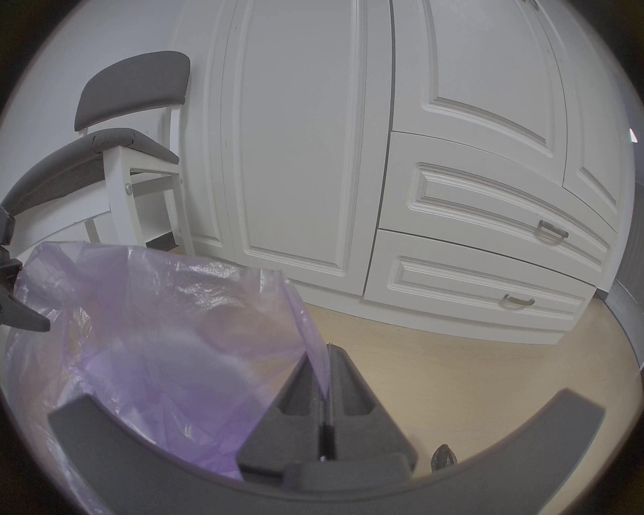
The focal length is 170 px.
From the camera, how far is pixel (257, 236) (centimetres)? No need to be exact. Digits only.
45
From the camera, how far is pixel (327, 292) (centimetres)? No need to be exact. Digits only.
46
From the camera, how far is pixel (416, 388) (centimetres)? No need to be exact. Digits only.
28
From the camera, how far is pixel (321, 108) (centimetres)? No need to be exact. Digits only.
27
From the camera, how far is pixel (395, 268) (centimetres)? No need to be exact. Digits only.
36
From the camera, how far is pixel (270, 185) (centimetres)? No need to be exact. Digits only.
37
